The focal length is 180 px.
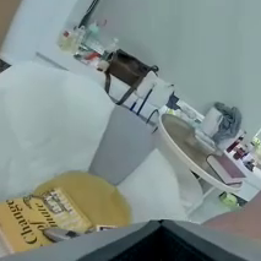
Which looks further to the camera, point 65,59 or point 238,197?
point 238,197

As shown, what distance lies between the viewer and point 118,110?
82.4cm

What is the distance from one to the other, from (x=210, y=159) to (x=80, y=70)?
0.97 m

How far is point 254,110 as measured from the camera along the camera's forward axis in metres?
1.40

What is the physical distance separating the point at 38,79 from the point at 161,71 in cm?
100.2

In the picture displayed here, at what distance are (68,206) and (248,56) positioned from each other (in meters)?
1.55

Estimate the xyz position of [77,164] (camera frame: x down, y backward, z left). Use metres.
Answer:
(0.131, -0.712, 0.205)

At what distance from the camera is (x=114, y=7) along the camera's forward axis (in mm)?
1240

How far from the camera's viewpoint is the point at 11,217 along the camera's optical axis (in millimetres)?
372

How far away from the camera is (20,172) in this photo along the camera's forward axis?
0.50 meters

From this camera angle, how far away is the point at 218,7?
3.692 ft

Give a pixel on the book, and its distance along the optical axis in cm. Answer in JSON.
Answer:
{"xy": [39, 218], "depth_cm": 42.3}

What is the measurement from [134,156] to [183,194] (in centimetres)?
36.8

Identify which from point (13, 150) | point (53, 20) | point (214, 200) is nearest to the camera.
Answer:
point (13, 150)

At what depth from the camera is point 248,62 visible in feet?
4.09

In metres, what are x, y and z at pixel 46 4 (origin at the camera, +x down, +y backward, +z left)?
(-0.803, -1.048, 0.564)

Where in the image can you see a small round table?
(191,150)

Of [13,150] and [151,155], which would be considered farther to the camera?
[151,155]

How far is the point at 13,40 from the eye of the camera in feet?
3.83
